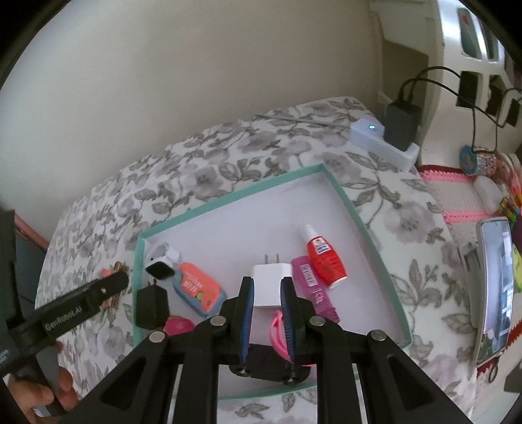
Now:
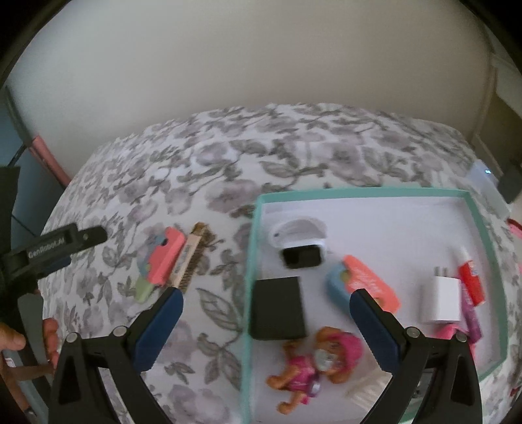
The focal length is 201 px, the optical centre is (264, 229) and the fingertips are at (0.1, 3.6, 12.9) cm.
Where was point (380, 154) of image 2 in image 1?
[234, 164]
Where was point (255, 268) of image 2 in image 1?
[138, 283]
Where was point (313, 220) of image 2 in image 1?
[165, 243]
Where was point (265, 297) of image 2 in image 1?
[139, 301]
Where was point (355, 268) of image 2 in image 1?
[185, 271]
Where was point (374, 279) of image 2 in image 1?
[197, 277]
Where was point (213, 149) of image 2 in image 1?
[126, 203]
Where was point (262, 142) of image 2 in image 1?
[152, 188]
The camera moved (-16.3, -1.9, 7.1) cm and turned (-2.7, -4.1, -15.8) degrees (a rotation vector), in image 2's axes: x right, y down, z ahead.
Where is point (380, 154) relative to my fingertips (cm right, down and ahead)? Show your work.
Same point in image 1: (234, 164)
Lens distortion: too large to triangulate
Estimated depth ~ 24.3 cm
Right of the camera ~ 16.9 cm
Down from the camera ~ -11.0 cm
Offset = (right, down, depth) - fingertips = (16.9, -11.0, 24.3) - (0.1, 3.6, 12.9) = (16.8, -14.6, 11.4) cm
If I closed now, would that point be between the fingertips? no
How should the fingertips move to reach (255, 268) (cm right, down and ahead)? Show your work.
Same point in image 1: (138, 283)
Lens distortion: too large to triangulate
Estimated depth ~ 18.2 cm
Right of the camera = (x - centre x) * depth / focal length = (255 - 264) * 18.2 / 201 = -0.8 cm
Down from the camera = (y - centre y) * depth / focal length = (268 - 229) * 18.2 / 201 = 3.5 cm
Offset = (right, down, depth) - fingertips = (-0.8, 3.5, 18.2) - (0.1, 3.6, 12.9) = (-0.9, -0.1, 5.3) cm
If I closed now, would that point be between the fingertips? no
